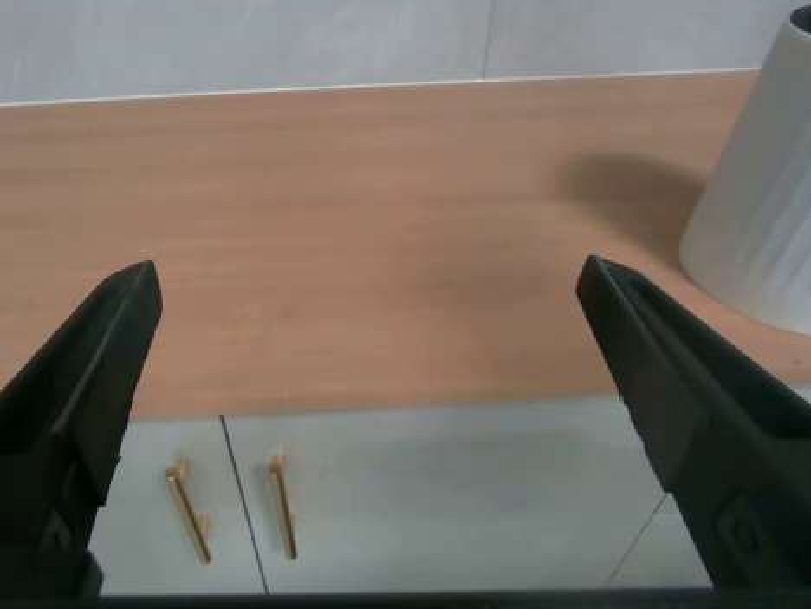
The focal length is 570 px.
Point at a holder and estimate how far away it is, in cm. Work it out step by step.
Pixel: (801, 158)
Edges: (783, 25), (783, 328)
Size in the image = 328 - 25 = 303 px
Actual size ≈ 22.1 cm
Depth = focal length · actual size / size in the image = 570 · 22.1 / 303 = 41.6 cm
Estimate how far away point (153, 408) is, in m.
0.40
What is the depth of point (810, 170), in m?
0.38
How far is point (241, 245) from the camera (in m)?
0.55
